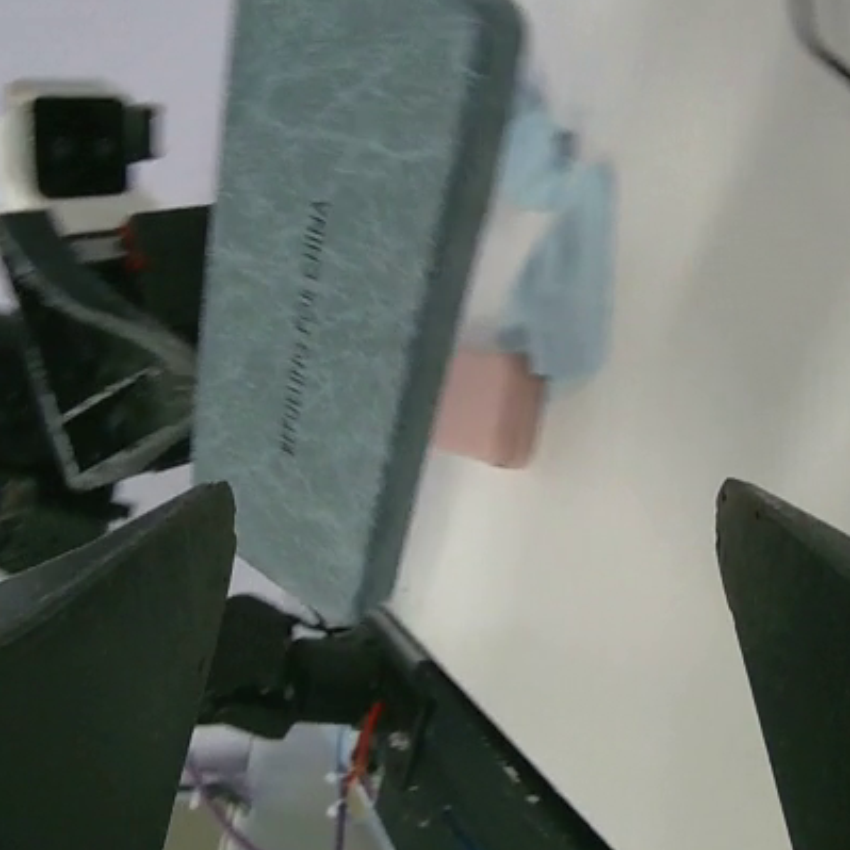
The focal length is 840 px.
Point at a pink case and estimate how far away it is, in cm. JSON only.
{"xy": [493, 393], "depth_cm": 52.5}
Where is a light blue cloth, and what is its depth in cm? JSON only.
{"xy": [559, 312], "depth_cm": 51.7}
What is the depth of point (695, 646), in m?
0.362
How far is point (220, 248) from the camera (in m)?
0.217
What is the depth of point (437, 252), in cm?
17.1
